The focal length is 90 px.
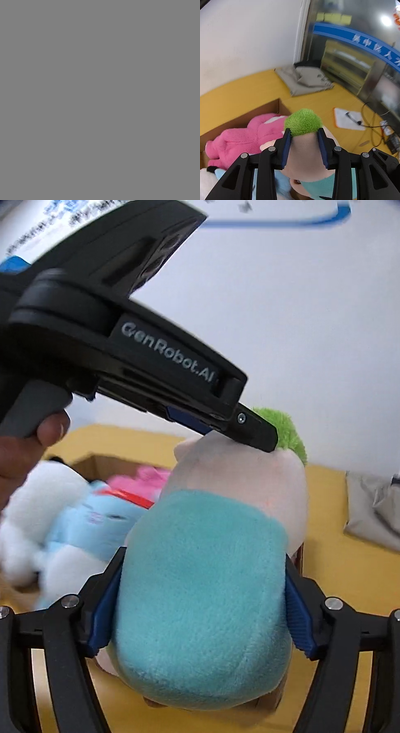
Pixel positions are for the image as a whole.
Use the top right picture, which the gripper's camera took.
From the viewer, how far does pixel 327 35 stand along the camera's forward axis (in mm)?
602

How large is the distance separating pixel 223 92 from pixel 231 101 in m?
0.14

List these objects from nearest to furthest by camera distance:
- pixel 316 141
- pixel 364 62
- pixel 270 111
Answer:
pixel 316 141 < pixel 270 111 < pixel 364 62

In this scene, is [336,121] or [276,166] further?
[336,121]

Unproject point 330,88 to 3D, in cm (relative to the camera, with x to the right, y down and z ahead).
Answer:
(21.2, -7.8, 62.5)

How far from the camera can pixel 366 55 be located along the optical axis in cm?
44.4

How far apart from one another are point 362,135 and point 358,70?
1.413 ft

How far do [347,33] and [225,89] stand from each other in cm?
91.4

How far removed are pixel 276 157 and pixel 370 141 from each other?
1.583 feet

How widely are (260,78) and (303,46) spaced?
0.48 m

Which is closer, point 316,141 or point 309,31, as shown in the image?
point 316,141

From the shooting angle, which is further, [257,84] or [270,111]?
[257,84]

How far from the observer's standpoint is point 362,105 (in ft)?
1.79

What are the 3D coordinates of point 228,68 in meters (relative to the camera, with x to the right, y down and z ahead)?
(-0.515, -0.239, 0.512)

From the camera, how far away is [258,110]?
0.31m

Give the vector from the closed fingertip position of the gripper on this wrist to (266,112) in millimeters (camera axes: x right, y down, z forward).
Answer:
(-131, 0, 205)

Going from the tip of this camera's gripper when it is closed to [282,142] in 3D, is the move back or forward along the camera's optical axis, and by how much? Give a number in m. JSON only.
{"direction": "back", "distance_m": 0.045}

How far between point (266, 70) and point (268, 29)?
1.137 feet

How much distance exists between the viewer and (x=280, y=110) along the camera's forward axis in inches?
14.21

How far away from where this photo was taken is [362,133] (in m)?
0.38

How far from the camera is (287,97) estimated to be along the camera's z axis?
505 mm

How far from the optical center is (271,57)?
27.84 inches

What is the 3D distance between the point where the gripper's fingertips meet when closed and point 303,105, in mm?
345

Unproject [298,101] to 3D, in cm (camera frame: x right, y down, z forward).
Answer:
(-0.8, 0.8, 49.1)

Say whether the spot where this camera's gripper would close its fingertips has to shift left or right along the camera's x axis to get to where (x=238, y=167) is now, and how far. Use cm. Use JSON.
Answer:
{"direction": "left", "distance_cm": 5.6}

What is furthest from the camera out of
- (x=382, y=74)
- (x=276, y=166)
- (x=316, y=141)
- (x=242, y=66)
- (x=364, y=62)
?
(x=242, y=66)

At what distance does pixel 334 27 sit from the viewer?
51.8 cm
